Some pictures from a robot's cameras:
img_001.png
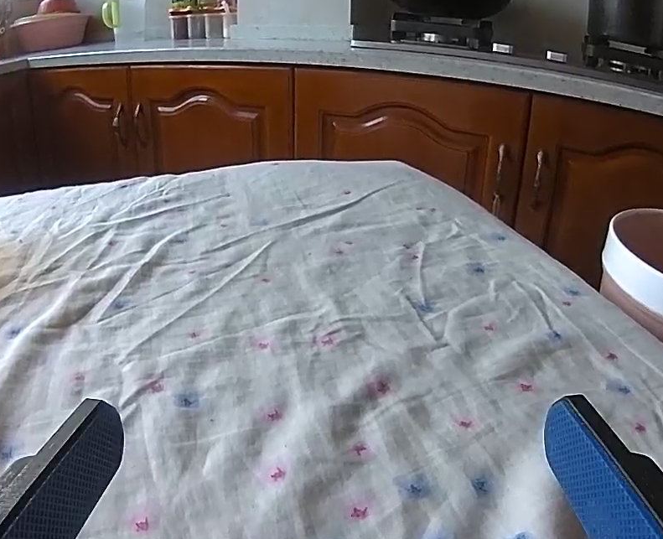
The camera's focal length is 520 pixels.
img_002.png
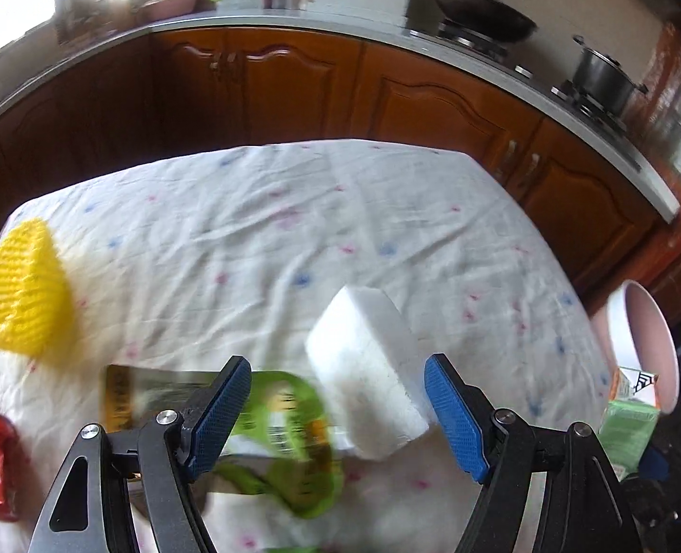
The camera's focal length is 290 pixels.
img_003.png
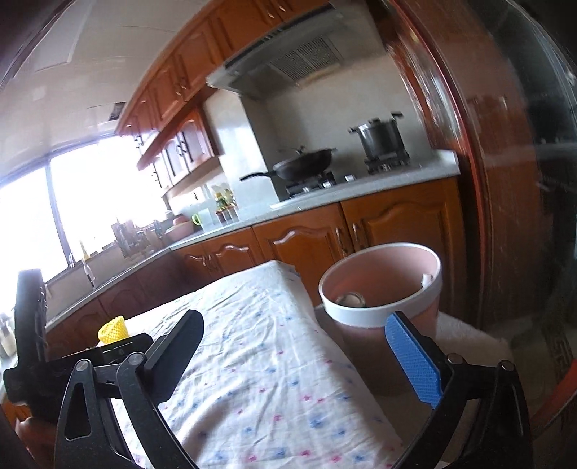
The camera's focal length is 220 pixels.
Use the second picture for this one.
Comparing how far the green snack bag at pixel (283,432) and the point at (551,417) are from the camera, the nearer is the green snack bag at pixel (283,432).
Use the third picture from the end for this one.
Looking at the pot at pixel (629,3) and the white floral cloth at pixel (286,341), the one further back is the pot.
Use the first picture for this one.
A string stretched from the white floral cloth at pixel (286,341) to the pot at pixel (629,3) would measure 1.030m.
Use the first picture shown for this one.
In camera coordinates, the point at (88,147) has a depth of 1.281m.
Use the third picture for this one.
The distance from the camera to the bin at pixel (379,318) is 0.249m.
